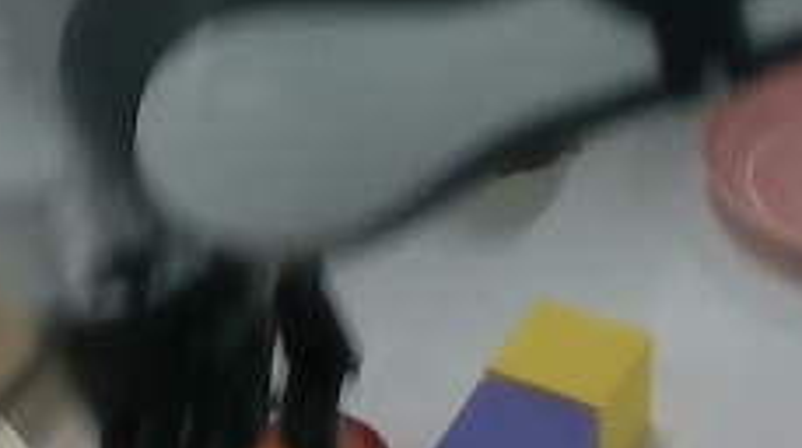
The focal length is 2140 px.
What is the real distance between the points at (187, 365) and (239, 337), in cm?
2.0
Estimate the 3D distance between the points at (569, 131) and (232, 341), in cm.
19.2
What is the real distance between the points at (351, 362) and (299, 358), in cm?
2.0
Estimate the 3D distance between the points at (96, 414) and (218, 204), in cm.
19.2
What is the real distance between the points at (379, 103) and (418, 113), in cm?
1.0
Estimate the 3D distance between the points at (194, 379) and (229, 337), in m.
0.017
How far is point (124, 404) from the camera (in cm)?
65.6
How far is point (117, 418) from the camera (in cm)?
66.1
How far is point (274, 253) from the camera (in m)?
0.510
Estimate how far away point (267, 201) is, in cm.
49.4
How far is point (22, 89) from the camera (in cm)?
59.3
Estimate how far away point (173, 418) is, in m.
0.658
